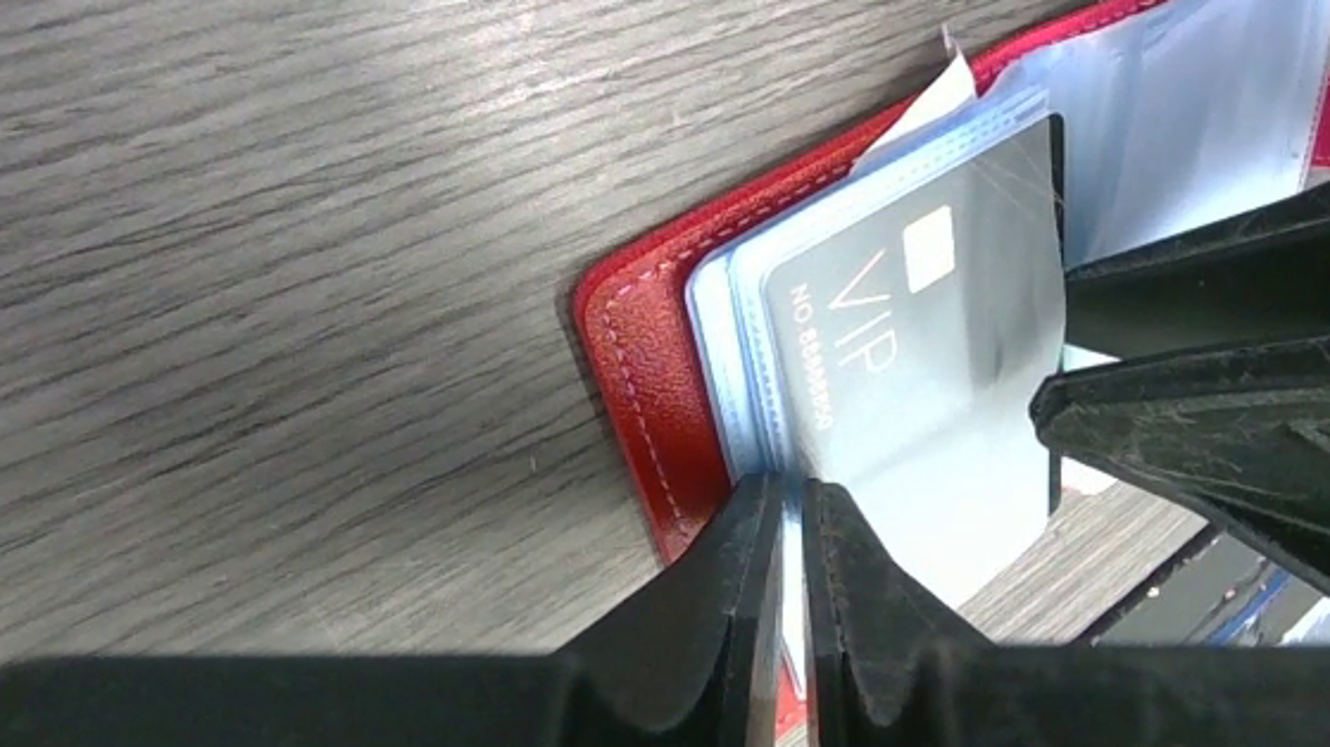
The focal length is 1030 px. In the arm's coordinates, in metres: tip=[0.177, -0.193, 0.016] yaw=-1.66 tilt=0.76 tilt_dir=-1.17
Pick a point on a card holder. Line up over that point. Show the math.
Card holder: pixel (631, 341)
Spot straight below the gripper: (749, 469)
Error right in the image ≈ -0.020 m
Error up in the image ≈ 0.030 m
Image right, in the arm's axes = (cos(yaw), sin(yaw)) = (cos(-1.66), sin(-1.66)) = (-0.089, -0.996)
Image up, in the arm's axes = (-sin(yaw), cos(yaw)) = (0.996, -0.089)
Move = error right × image right + error up × image up = -0.020 × (-0.089, -0.996) + 0.030 × (0.996, -0.089) = (0.032, 0.017) m
New position = tip + move = (0.177, -0.193) + (0.032, 0.017) = (0.209, -0.176) m
Distance to move = √(0.032² + 0.017²) = 0.036 m
Lined up already (within 0.02 m)? 0.036 ≥ 0.02, so no
